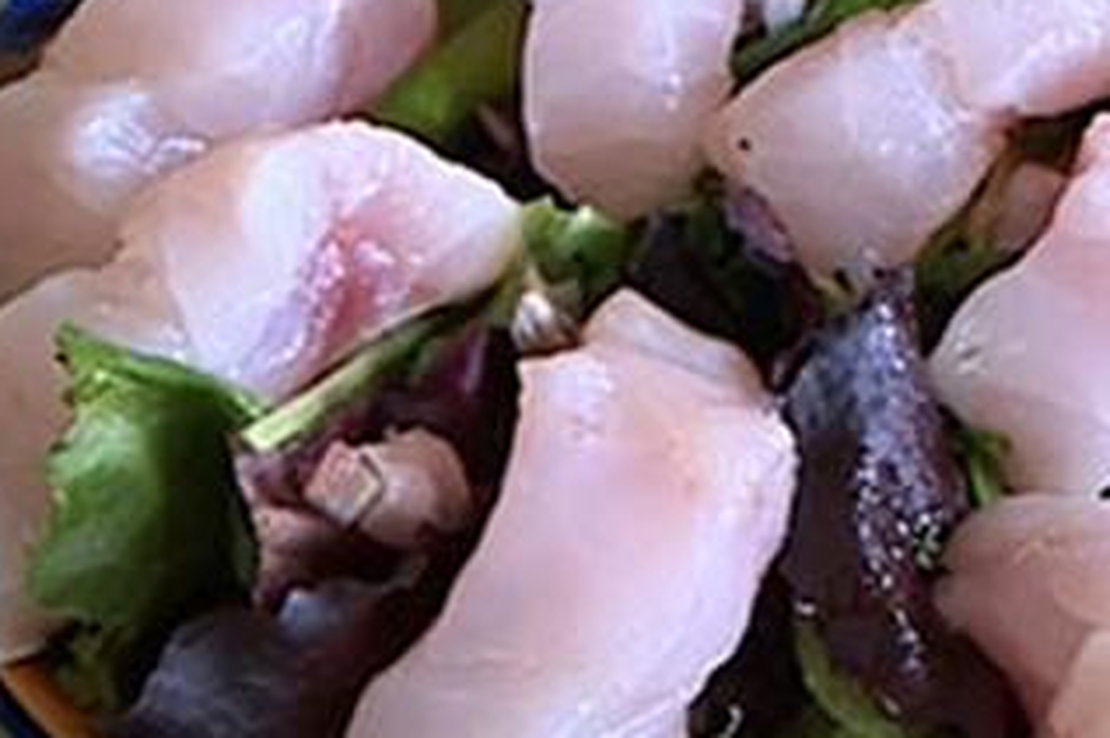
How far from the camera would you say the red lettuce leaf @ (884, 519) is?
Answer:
56.2 cm
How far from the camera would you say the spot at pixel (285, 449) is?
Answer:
56.4 cm
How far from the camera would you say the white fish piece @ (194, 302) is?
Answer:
56.8 cm
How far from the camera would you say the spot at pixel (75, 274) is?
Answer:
57.9 cm
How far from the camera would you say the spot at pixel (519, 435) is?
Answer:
55.7 cm
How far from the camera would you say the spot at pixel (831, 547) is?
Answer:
56.0 cm
